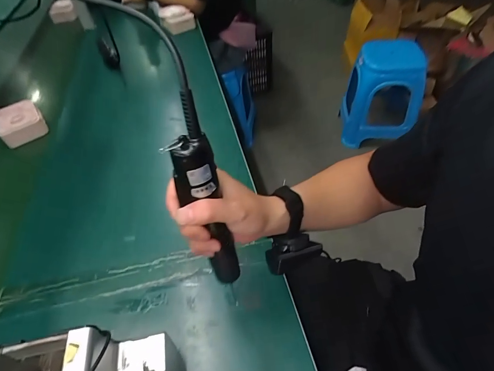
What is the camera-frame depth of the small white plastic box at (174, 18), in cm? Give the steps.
Edges: (159, 20), (195, 20)
Actual size across the line of sight ≈ 13.1 cm
Size in pixels = 195 - 159 = 36 px
Focal length ≈ 300 px
Distance = focal length × actual size / size in pixels = 300 × 13.1 / 36 = 109.2 cm
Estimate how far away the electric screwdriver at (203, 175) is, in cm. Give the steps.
Edges: (179, 91), (240, 271)
Actual size across the line of sight ≈ 19.6 cm
Size in pixels = √((240 - 179)² + (271 - 91)²) = 190 px
Distance = focal length × actual size / size in pixels = 300 × 19.6 / 190 = 30.9 cm
